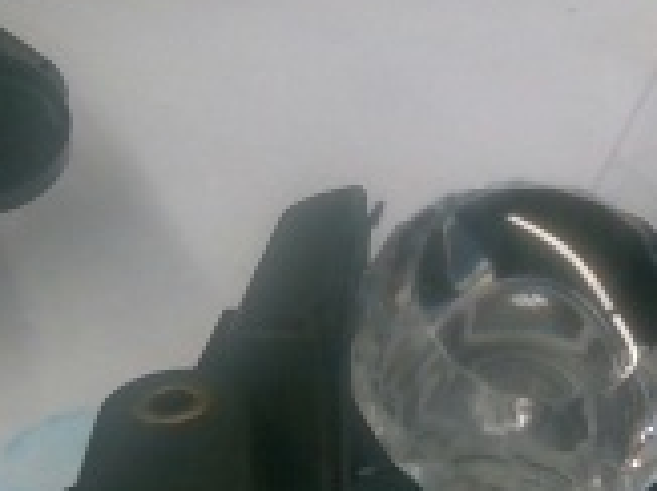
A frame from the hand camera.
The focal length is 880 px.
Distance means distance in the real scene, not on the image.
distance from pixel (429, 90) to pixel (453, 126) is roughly 1.1 inches
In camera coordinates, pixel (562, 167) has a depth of 14.2 inches.
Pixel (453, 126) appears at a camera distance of 15.0 inches.
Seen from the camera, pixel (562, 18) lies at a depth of 17.5 inches.
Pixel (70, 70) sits 16.6 inches from the camera.
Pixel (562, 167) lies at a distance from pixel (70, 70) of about 9.1 inches.
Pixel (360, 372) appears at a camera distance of 3.4 inches.
